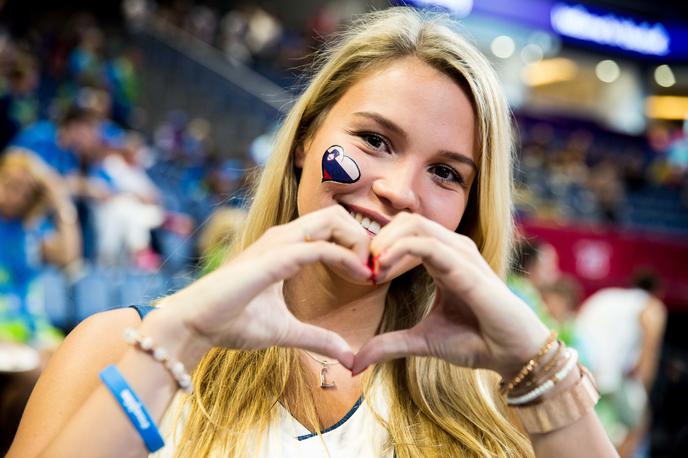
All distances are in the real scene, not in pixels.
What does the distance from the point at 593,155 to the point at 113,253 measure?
37.9 feet

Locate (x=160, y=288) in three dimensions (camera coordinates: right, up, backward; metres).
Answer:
(-0.95, -0.31, -3.78)

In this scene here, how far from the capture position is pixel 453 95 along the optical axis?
1.22 m

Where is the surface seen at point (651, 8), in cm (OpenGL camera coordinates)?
(637, 457, -1513)

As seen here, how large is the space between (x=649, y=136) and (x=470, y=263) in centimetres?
1658

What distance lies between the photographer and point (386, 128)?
117 cm

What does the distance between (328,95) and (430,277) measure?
41cm

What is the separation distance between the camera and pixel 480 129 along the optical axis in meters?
1.24

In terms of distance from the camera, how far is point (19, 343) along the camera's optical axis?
2.73 metres

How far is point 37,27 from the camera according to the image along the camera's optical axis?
966 centimetres

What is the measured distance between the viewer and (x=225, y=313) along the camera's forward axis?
90 centimetres

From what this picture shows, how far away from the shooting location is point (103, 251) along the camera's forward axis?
5000mm

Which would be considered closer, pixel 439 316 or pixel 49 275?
pixel 439 316

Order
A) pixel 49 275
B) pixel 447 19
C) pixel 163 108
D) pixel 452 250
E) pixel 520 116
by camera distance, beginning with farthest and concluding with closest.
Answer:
pixel 520 116, pixel 163 108, pixel 49 275, pixel 447 19, pixel 452 250

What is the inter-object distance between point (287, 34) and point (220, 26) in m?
1.51

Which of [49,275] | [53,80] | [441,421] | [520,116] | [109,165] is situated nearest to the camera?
[441,421]

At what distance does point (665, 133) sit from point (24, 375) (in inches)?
673

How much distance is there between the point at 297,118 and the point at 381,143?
0.23m

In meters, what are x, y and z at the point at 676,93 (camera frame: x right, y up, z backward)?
(8.01, 3.26, -17.59)

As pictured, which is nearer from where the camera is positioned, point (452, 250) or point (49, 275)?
point (452, 250)

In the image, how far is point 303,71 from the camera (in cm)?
171

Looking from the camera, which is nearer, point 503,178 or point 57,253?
point 503,178

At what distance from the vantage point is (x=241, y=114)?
10484mm
